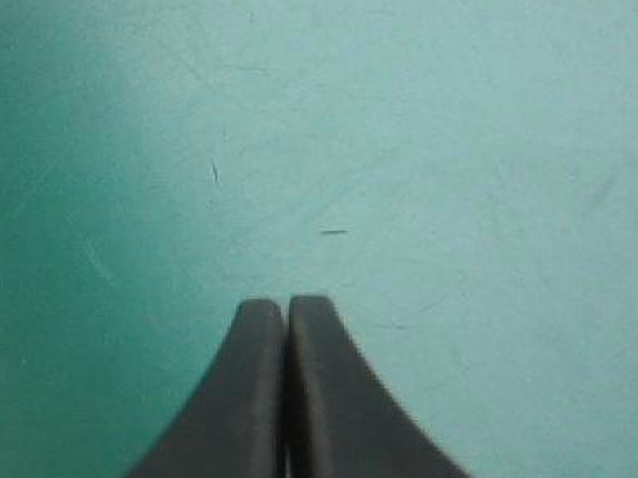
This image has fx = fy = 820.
Question: Depth of the point at (x=130, y=82) from the viewer?
Answer: Around 32.1cm.

Question: what depth is the point at (x=108, y=251) at
Answer: Around 30.0cm.

Question: How much distance separates the camera from the point at (x=165, y=304)?
Answer: Around 29.4cm.

Question: How far into the scene is the point at (x=617, y=390), counting from the camera?
Answer: Around 28.6cm.

Question: Quick one: depth of the point at (x=421, y=92)?
Answer: Around 31.9cm.

Question: How far is the point at (x=368, y=268) from me, looking through this camera?
Answer: Around 29.8cm.

Question: What depth does the camera see the point at (x=557, y=473) at?
Answer: Around 27.8cm.

